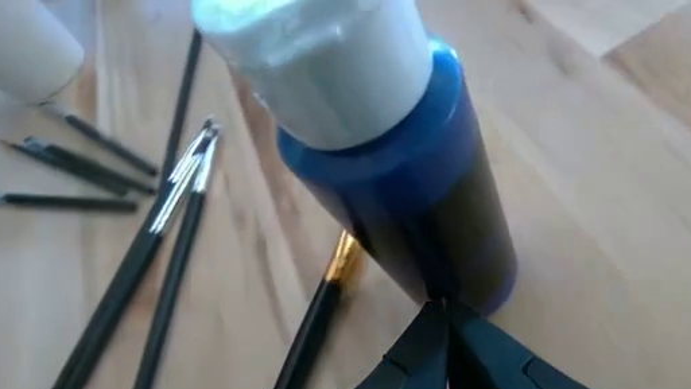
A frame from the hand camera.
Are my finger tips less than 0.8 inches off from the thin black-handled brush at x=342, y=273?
No.

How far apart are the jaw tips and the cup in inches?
12.9

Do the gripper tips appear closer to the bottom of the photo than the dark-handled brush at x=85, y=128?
Yes.

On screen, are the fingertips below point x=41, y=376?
No.

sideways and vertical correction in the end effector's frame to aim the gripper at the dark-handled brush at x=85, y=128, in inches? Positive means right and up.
[-7.8, 1.2]

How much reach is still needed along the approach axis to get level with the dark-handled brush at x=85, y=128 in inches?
6.3

